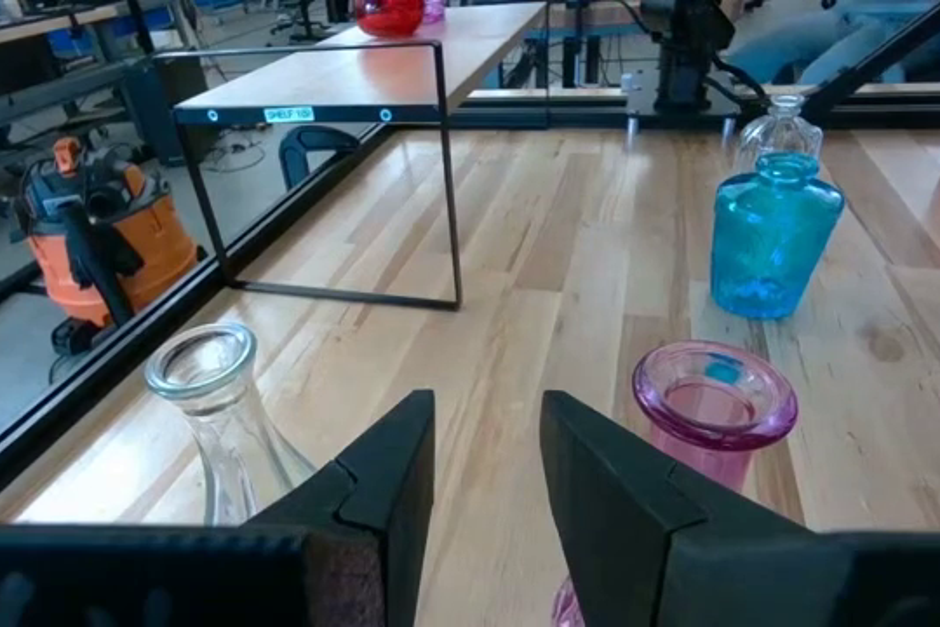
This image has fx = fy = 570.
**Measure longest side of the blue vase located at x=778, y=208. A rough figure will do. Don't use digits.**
Ten centimetres

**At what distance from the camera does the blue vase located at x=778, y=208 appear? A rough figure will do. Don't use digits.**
Thirty-three centimetres

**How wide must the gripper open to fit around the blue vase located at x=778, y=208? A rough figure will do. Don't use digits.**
Seven centimetres

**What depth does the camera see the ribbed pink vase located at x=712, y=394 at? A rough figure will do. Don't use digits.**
Thirteen centimetres

